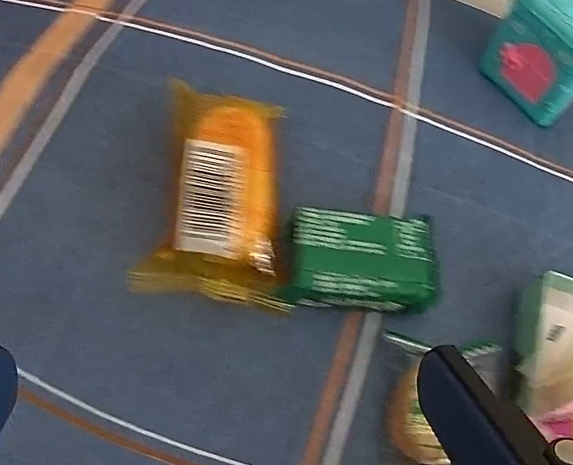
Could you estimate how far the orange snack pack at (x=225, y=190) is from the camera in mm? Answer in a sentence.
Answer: I'd say 211 mm.
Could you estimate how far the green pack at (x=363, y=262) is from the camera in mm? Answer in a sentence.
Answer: I'd say 224 mm.
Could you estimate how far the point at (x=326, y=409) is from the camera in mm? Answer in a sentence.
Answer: I'd say 216 mm.
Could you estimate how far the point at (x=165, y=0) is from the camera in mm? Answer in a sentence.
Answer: I'd say 311 mm.
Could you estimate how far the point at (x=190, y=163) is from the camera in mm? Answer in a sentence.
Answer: I'd say 210 mm.
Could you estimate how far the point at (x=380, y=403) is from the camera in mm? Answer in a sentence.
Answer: I'd say 222 mm.
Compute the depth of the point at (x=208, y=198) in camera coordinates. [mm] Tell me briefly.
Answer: Maybe 208 mm.
